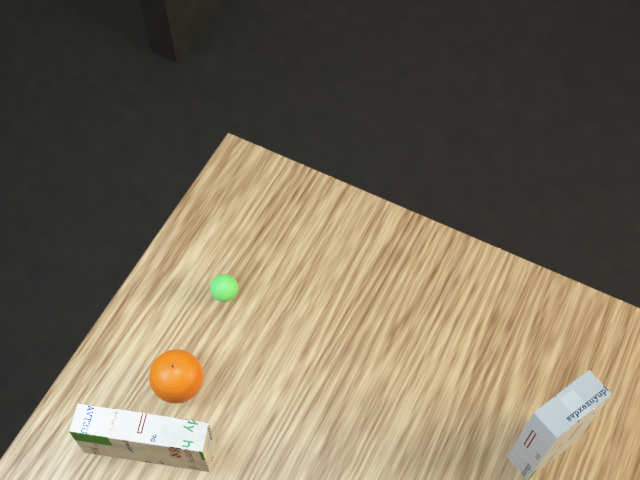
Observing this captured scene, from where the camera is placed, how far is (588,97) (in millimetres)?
2619

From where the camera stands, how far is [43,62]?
2684 mm

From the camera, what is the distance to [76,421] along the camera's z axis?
114.3 centimetres

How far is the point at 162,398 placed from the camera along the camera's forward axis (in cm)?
121.2

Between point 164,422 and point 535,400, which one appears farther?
point 535,400

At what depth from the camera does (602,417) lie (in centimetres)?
123.6

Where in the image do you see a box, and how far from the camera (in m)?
(558, 424), 1.051 m

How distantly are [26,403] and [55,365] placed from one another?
11.0cm

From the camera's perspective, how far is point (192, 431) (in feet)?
3.729

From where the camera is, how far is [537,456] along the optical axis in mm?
1120

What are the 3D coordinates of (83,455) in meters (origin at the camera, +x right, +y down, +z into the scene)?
(-0.309, 0.281, 1.211)

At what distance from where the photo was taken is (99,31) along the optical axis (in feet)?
8.999

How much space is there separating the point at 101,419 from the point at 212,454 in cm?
15.3

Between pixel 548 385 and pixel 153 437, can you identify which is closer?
pixel 153 437

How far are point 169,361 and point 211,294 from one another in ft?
0.446

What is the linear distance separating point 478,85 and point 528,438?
168.3cm

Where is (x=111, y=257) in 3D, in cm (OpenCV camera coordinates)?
(-53.1, 4.5, 236.3)

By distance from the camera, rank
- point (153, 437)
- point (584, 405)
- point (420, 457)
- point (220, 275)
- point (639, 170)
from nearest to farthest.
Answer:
point (584, 405), point (153, 437), point (420, 457), point (220, 275), point (639, 170)
